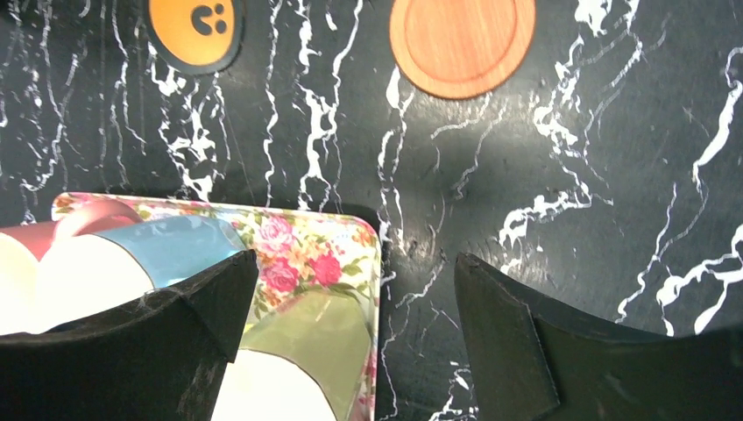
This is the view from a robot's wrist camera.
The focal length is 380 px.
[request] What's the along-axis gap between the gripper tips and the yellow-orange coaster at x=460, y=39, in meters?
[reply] The approach depth from the fingertips to the yellow-orange coaster at x=460, y=39 is about 0.156 m.
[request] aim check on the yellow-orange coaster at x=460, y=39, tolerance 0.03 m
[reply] No.
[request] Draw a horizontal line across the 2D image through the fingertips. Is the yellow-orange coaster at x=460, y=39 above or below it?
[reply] In the 2D image, the yellow-orange coaster at x=460, y=39 is above the fingertips.
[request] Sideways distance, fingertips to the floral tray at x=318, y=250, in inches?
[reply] The horizontal offset in the image from the tool tip to the floral tray at x=318, y=250 is 1.3 in left.
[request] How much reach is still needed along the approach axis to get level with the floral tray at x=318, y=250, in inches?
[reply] The approach depth from the fingertips to the floral tray at x=318, y=250 is about 3.4 in.
